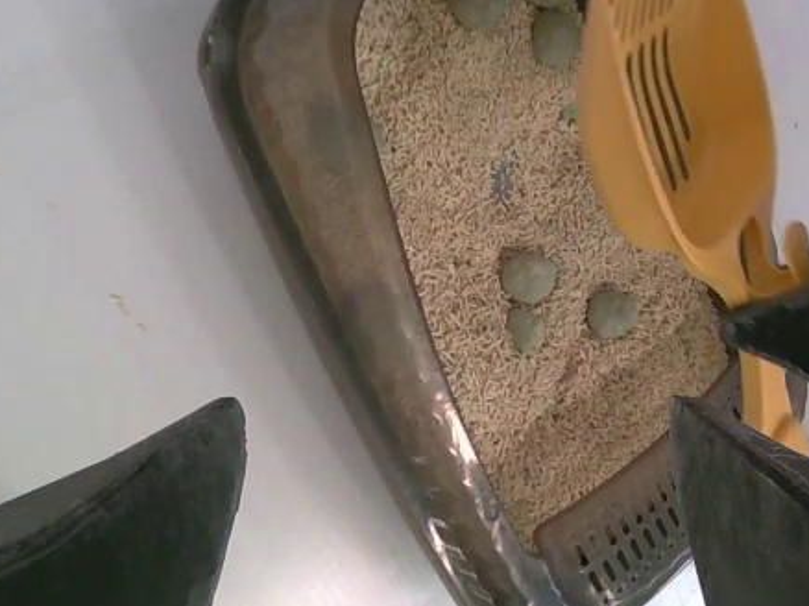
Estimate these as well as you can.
(1) If the camera rolled a half turn around its lens axis, which side of the image would the litter box at (604, 555) be on, left or right?
A: left
B: right
Solution: A
(2) Would a small rightward step of the gripper, as seen by the wrist camera, shrink its side-to-side gap to the yellow slotted scoop at (675, 111)?
A: no
B: yes
Solution: B
